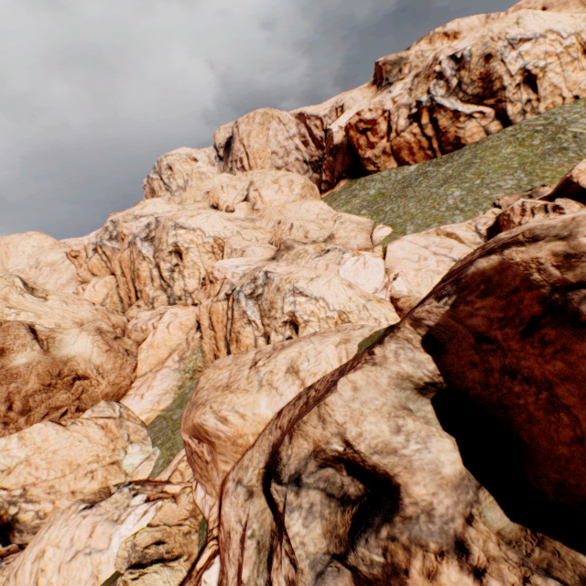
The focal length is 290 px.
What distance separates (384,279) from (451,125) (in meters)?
34.0

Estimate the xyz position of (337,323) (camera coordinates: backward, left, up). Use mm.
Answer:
(-22625, -3429, -2369)

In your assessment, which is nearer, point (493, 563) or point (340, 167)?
point (493, 563)

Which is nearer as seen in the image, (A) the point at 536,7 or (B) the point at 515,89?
(B) the point at 515,89

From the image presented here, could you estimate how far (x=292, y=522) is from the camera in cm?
357

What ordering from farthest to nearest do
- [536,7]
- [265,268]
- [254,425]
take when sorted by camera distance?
1. [536,7]
2. [265,268]
3. [254,425]

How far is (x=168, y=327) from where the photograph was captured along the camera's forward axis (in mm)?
30797

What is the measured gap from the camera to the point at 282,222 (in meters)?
42.4

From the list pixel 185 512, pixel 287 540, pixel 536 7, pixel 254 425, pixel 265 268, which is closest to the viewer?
pixel 287 540

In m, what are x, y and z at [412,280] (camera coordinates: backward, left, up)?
(-26.14, -10.66, 1.10)

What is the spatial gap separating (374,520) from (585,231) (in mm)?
3380

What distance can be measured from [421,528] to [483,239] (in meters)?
29.6

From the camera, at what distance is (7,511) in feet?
50.8

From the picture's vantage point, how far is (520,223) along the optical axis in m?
23.4

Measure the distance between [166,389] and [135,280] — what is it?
24.5 meters

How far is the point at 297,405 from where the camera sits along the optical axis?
4.95m

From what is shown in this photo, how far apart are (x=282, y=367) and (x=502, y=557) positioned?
15.2 feet

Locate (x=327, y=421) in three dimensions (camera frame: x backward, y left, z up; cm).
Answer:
(-358, -42, -157)

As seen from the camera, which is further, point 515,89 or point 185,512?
point 515,89

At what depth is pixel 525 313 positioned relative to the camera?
2678 mm

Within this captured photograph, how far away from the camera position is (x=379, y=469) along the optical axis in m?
3.18

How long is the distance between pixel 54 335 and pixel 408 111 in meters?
55.9

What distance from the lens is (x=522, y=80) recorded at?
40.5m
